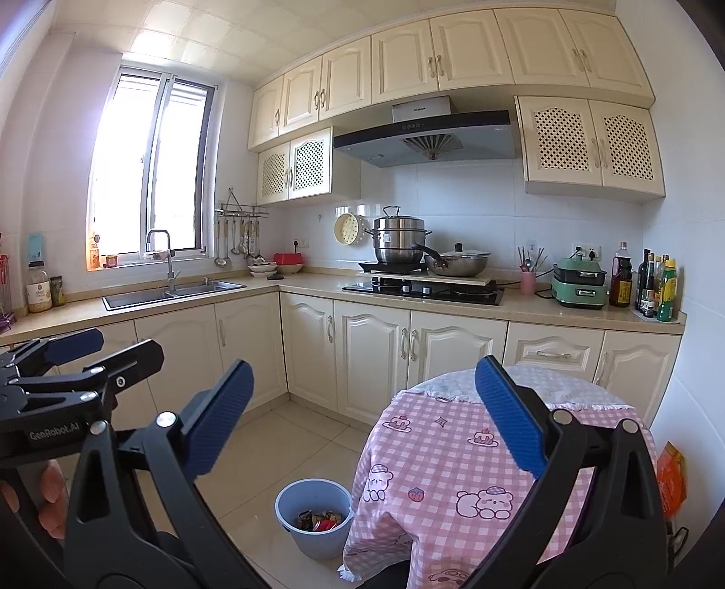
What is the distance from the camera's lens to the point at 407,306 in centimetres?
116.0

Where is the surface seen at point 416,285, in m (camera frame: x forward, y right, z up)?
(1.309, 0.247, -0.020)

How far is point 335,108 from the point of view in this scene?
141.6 cm

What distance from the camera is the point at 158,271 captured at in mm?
1411

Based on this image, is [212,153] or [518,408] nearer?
[518,408]

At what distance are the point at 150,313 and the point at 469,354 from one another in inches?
52.80

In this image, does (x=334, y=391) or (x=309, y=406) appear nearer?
(x=334, y=391)

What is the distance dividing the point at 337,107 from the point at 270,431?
189.7 centimetres

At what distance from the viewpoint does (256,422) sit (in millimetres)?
1411

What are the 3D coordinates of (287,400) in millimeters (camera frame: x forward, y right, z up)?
(1683, -500, -787)

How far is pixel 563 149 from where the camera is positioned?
3.015 feet

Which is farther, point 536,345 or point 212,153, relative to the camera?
point 212,153

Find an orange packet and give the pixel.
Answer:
[670,480]

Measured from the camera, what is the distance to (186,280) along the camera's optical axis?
1.58 meters

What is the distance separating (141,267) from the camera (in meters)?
1.31

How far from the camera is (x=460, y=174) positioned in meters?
1.50

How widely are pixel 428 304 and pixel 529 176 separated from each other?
0.74 metres

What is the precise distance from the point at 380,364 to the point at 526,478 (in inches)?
39.52
